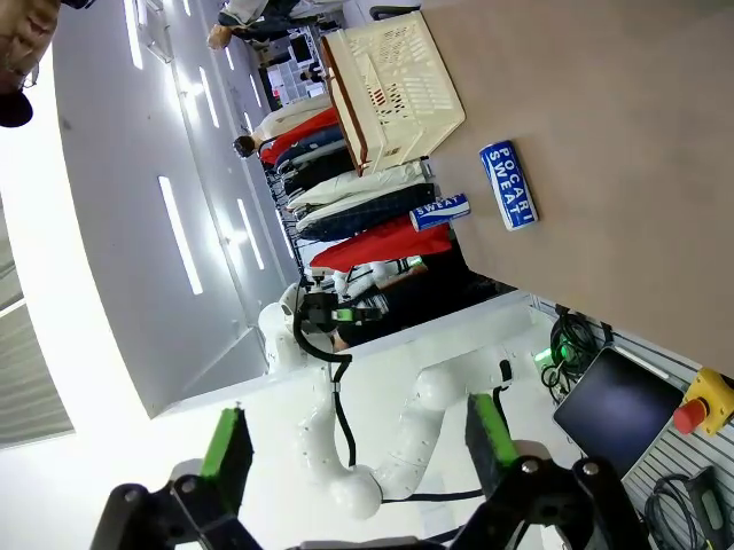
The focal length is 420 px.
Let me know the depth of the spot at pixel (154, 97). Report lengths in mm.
Looks like 3451mm.
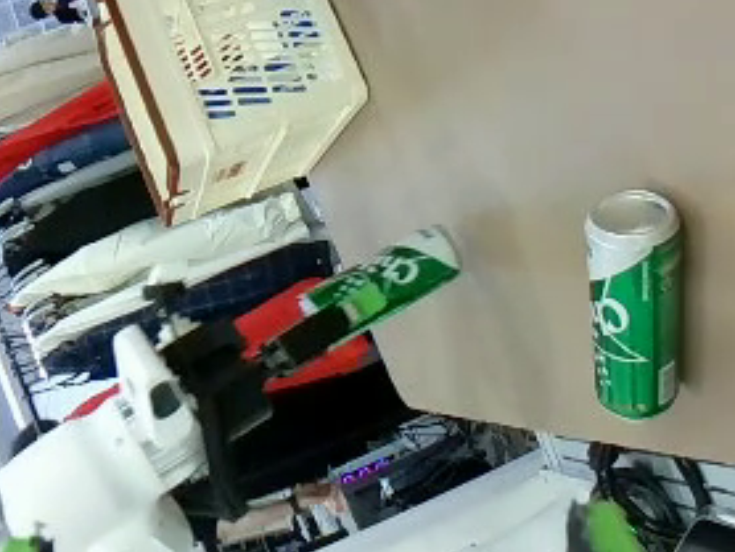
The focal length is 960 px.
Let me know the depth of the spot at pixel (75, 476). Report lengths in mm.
Looks like 684mm.
